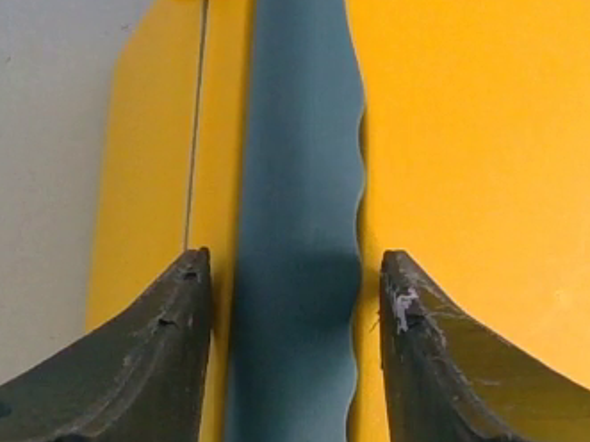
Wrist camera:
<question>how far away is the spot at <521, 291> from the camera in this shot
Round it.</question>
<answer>approximately 7 inches</answer>
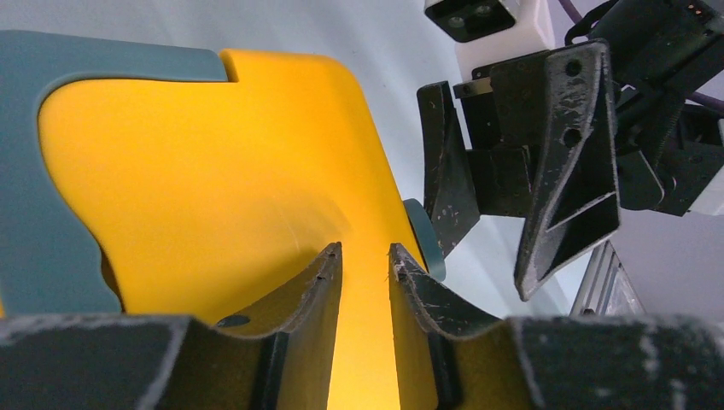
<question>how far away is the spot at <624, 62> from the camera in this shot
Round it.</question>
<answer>approximately 9 inches</answer>
